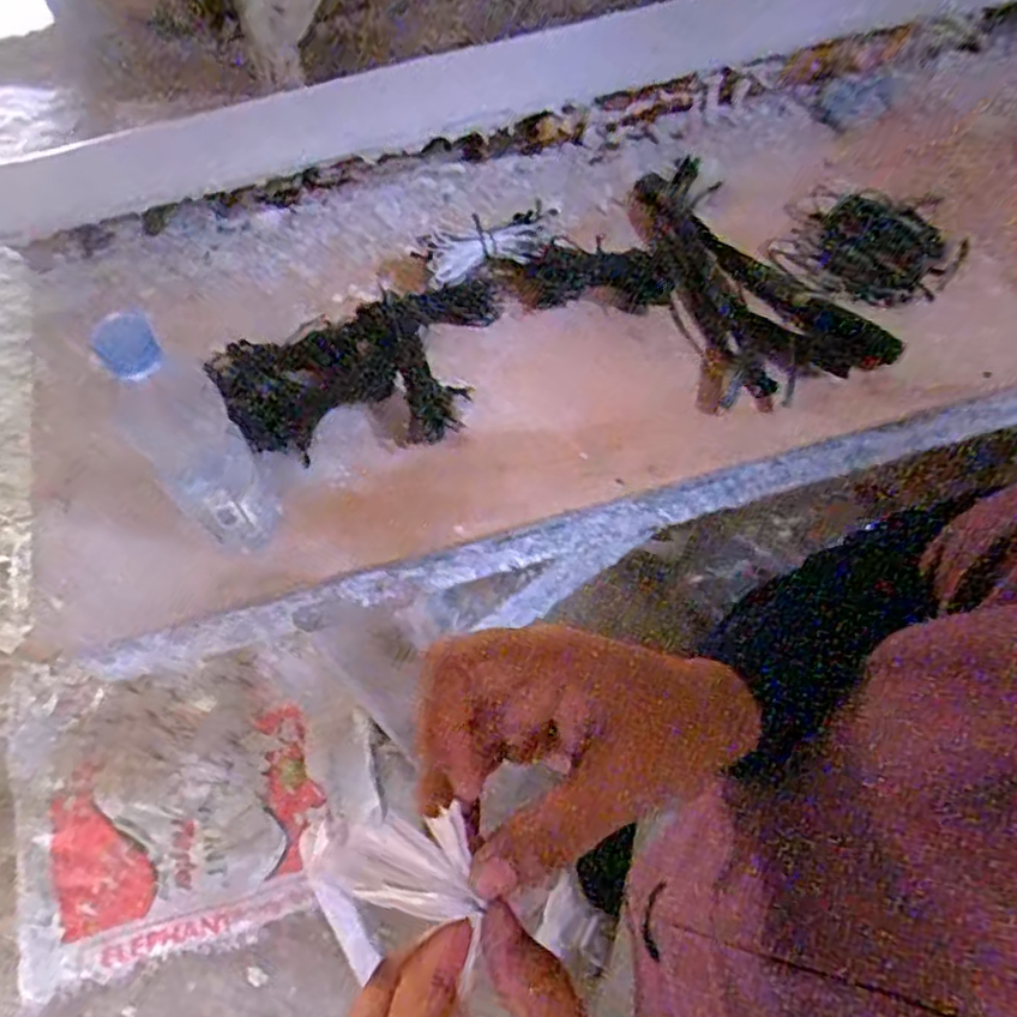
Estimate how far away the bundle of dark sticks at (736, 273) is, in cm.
77.9
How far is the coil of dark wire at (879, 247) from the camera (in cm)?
80.1
